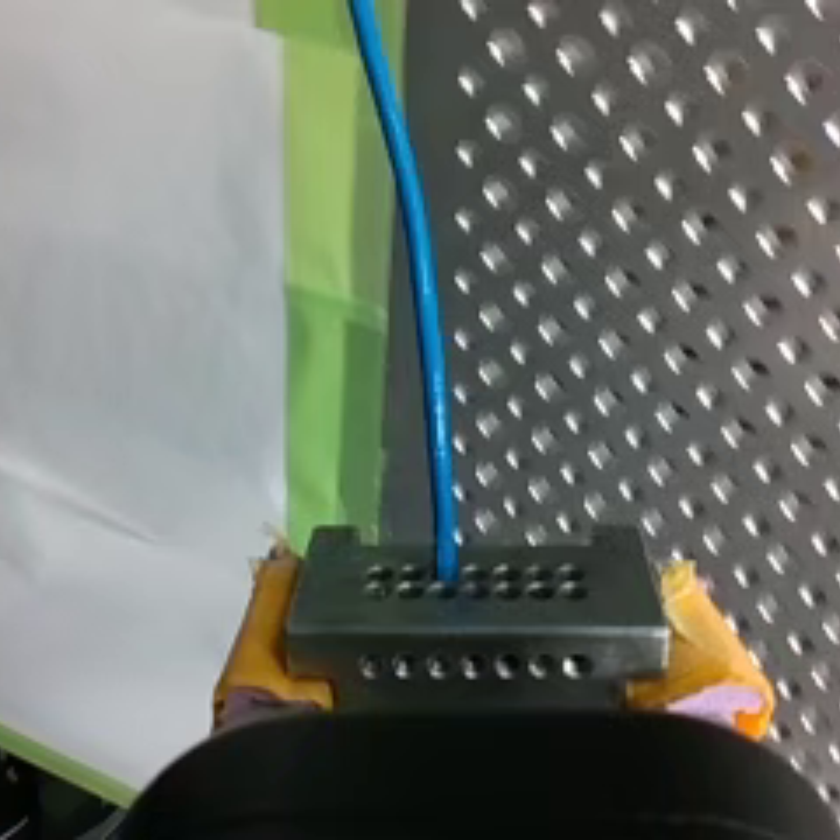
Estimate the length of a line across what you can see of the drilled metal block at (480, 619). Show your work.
Physical span ~ 4.0 cm
Edge pixels: (288, 619), (663, 619)
Span in the image = 663 - 288 = 375 px
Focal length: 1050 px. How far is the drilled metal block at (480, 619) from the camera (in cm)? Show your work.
Distance from the camera = focal length * physical span / span in the image = 1050 * 4.0 / 375 = 11.2 cm
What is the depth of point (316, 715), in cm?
8.2
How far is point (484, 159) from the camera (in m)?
0.30
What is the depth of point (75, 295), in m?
0.43
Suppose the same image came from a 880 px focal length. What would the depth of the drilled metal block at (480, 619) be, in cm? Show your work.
Distance from the camera = focal length * physical span / span in the image = 880 * 4.0 / 375 = 9.4 cm
